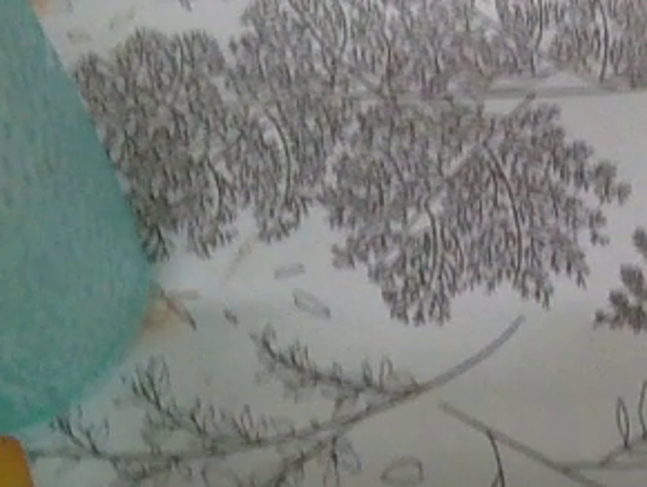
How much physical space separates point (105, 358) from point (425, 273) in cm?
6.4

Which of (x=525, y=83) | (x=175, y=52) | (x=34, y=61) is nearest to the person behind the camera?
(x=34, y=61)

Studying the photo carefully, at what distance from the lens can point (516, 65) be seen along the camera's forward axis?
7.68 inches

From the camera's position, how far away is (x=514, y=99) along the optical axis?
0.190 metres

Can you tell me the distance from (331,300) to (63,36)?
119mm

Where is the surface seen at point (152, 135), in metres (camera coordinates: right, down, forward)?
(-0.040, -0.026, 0.213)

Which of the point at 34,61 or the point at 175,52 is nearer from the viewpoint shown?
the point at 34,61

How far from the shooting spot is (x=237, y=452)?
6.47 inches

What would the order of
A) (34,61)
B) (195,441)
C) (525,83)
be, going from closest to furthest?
1. (34,61)
2. (195,441)
3. (525,83)

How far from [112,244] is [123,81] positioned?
0.071 m

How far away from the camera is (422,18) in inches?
8.31

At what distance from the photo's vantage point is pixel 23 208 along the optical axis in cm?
14.3

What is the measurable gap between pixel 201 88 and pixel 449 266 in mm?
83

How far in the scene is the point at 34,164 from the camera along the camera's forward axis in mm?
142

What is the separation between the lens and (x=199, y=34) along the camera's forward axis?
22.9 centimetres

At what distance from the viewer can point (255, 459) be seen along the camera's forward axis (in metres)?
0.163

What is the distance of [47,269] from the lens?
154mm

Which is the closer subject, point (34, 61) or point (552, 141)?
point (34, 61)

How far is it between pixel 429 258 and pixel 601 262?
0.034 metres

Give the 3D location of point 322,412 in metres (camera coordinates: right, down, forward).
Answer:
(0.000, 0.030, 0.164)

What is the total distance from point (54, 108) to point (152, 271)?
55 millimetres

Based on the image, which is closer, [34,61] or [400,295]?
[34,61]

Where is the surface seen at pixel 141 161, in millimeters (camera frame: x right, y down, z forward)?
(-42, -19, 210)
